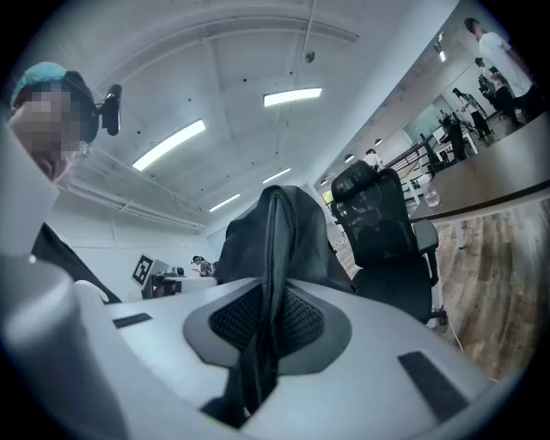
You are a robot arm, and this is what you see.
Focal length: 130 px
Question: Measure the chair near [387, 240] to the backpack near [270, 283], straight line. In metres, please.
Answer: 0.94

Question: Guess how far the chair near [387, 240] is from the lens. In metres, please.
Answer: 0.69

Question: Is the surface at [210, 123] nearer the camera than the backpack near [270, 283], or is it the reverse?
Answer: backpack near [270, 283]

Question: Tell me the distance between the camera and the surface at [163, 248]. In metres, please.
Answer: 2.91

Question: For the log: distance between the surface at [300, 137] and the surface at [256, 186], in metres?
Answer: 2.61

